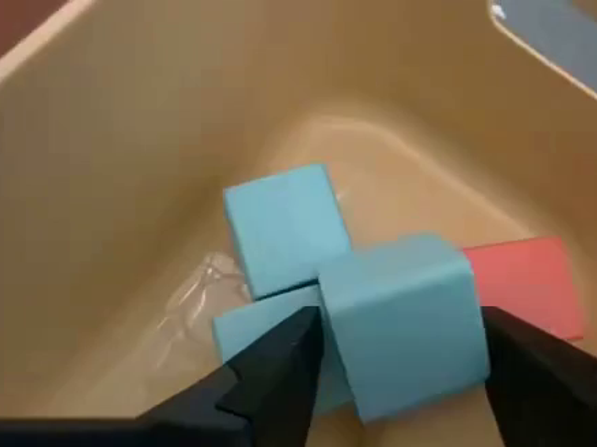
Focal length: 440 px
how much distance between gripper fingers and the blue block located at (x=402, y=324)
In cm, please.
I estimate 2.0 cm.
